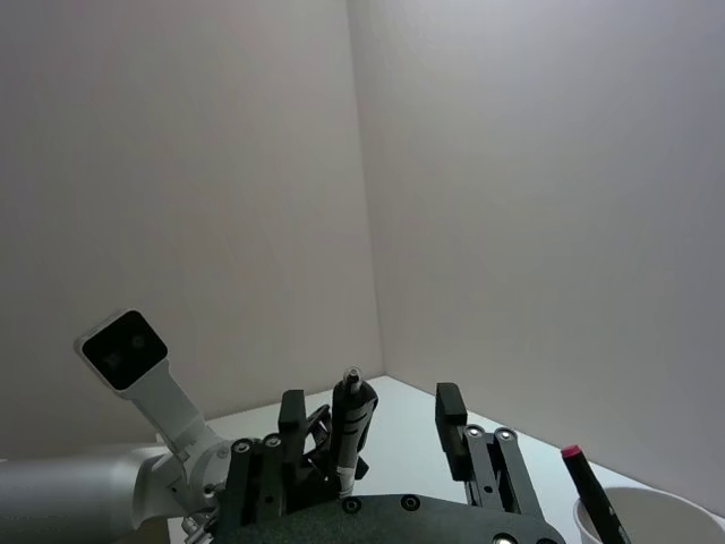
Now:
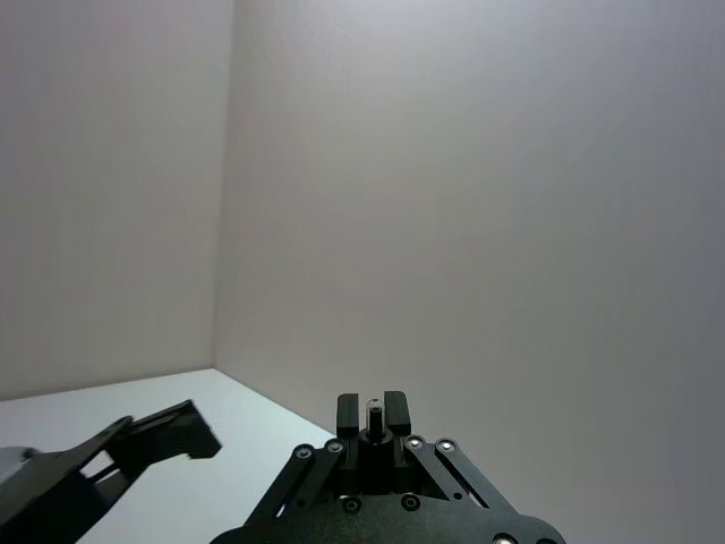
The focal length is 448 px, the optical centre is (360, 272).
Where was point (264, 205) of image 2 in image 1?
[407, 215]
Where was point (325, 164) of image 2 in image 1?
[459, 162]
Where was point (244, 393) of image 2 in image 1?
[417, 396]
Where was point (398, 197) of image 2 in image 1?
[539, 177]
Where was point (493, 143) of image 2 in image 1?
[638, 93]
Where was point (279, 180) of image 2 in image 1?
[417, 188]
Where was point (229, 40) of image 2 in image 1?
[350, 72]
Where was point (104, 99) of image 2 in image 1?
[259, 153]
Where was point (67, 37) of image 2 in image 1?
[226, 112]
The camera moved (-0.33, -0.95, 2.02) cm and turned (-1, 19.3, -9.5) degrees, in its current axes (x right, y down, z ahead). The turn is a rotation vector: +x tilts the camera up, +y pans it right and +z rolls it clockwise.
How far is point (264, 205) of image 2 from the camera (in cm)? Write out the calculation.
In image 1: (407, 215)
Lens distortion: small
With the camera's turn undone = (407, 215) rotated by (1, -19.3, 9.5) degrees = (264, 202)
Parallax in y = 202 - 205 = -3 px, too small to triangulate
Depth by eye ≈ 79.2 cm
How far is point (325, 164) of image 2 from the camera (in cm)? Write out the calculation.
In image 1: (459, 162)
Lens distortion: small
With the camera's turn undone = (459, 162) rotated by (1, -19.3, 9.5) degrees = (324, 161)
Parallax in y = 161 - 164 = -3 px, too small to triangulate
Depth by eye ≈ 68.3 cm
